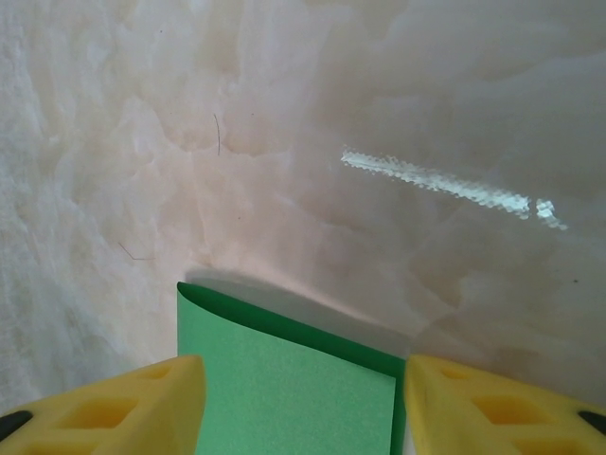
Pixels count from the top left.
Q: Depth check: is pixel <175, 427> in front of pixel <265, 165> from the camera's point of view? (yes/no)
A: yes
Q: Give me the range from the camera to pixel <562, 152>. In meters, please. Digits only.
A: 0.069
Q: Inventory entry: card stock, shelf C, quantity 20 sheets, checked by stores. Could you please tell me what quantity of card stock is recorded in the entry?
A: The entry records 20 sheets of card stock.
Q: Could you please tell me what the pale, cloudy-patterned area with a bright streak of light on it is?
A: A shiny, marble-look surface
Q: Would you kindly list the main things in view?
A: Green folded sheet, yellow gripper fingers, pale marbled surface
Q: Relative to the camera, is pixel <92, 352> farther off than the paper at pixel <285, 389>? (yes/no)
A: yes
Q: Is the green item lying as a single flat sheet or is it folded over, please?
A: It appears to be folded over, with one layer on top of another.
